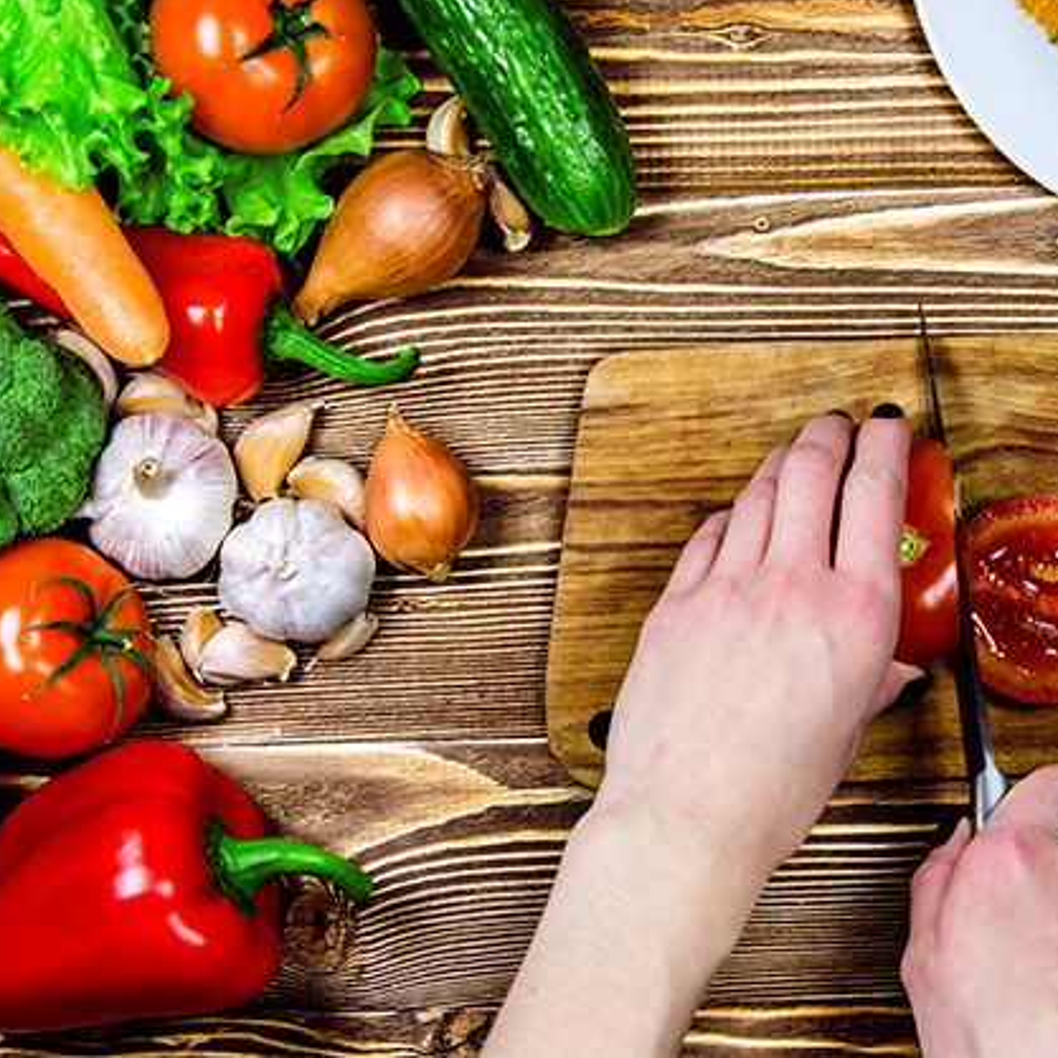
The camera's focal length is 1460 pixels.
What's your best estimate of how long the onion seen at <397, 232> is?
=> 9.5 centimetres.
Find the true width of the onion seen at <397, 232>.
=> 5.3 centimetres.
